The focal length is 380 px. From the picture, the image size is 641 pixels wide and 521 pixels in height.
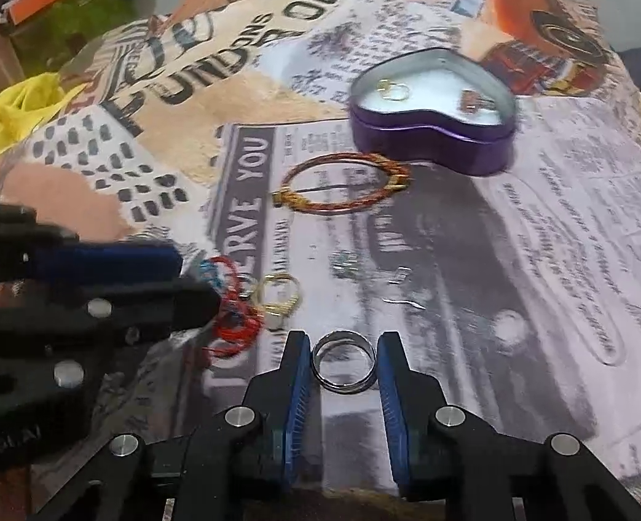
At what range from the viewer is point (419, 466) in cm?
6.7

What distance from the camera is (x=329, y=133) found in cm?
23.5

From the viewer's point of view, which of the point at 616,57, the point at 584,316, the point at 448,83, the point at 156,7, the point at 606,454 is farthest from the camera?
the point at 156,7

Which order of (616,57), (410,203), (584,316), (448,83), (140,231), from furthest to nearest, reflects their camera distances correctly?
1. (616,57)
2. (448,83)
3. (410,203)
4. (140,231)
5. (584,316)

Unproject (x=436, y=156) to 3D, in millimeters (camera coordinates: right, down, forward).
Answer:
(65, -59, 203)

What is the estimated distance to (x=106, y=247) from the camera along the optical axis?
0.388 ft

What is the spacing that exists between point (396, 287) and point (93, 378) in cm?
11.0

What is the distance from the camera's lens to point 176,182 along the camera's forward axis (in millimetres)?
194

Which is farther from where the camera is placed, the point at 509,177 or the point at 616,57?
the point at 616,57

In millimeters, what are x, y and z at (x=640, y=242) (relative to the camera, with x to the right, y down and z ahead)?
(171, -9, 150)

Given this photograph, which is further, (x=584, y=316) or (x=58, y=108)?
(x=58, y=108)

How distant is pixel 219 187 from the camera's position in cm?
19.8

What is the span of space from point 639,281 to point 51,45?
1.785m

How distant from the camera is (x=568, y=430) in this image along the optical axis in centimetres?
9.5

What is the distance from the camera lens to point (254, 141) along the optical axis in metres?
0.228

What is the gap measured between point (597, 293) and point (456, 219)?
75 mm

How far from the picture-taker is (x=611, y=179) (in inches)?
7.09

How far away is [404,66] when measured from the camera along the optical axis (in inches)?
9.06

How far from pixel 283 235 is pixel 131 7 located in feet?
6.038

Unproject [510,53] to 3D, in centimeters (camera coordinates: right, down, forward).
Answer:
(16.2, -17.8, 26.3)

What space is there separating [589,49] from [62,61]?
161.5 centimetres

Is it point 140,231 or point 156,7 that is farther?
point 156,7

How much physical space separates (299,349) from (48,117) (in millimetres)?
574
